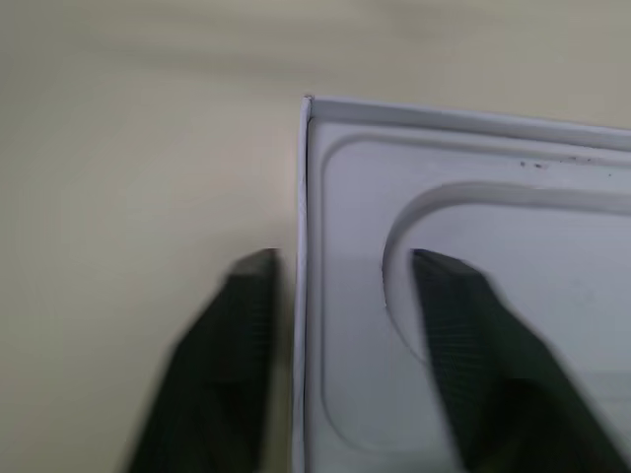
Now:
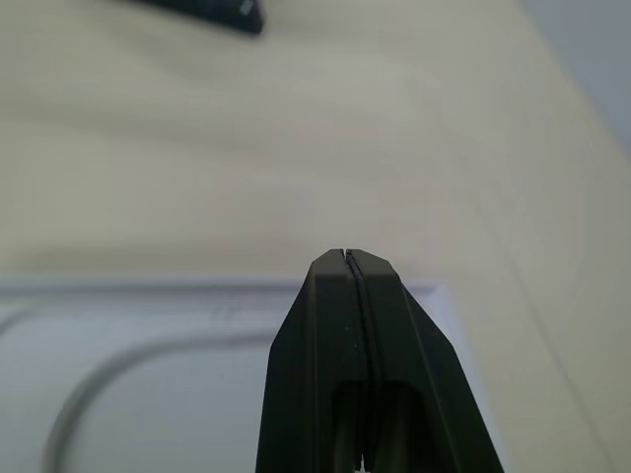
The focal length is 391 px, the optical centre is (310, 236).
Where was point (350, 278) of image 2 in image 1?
on the gripper
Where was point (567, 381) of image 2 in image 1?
out of view
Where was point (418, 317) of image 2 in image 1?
on the gripper
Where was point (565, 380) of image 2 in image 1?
out of view
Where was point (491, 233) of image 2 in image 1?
out of view
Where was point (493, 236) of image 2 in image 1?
out of view
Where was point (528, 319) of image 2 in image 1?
out of view
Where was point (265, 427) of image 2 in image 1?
on the gripper
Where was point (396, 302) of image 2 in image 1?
on the gripper
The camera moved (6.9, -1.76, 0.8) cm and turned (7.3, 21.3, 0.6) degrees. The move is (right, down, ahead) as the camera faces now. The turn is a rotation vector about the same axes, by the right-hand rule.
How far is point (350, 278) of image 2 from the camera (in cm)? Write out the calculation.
In image 1: it moves with the camera, so can't triangulate
Depth ~ 7.6 cm
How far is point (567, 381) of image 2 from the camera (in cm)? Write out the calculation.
In image 1: out of view, so can't triangulate
Depth ~ 19.0 cm
